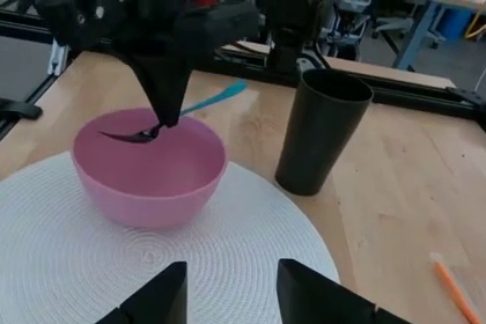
Would the NumPy slice img[:, img.shape[1] // 2:] include the black cup at (340,105)?
Answer:
yes
Suppose the image is mirrored so that its left and right trade places. Is the pink bowl at (151,181) then on the left or right side?
Answer:
right
Which half of the photo could be discarded by mistake without losing the black cup at (340,105), right or left?
Answer:
left
